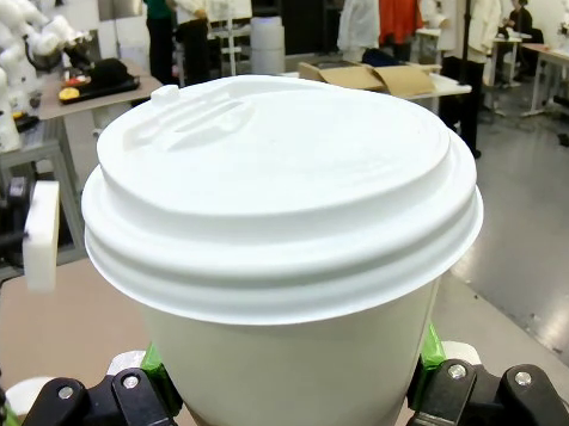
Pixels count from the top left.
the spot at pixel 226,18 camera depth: 4.64 m
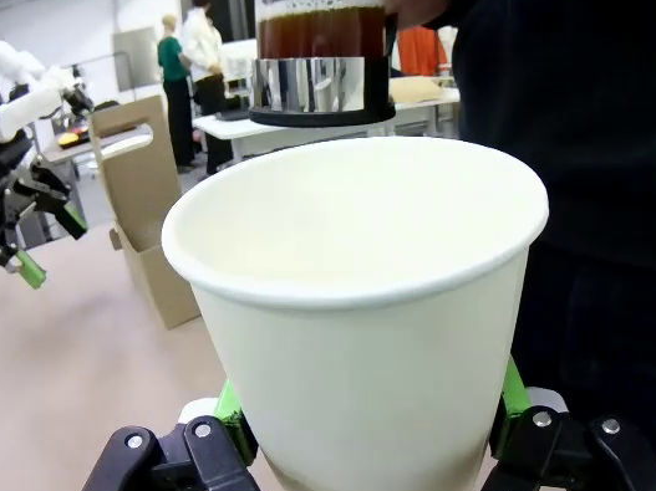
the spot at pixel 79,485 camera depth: 0.27 m
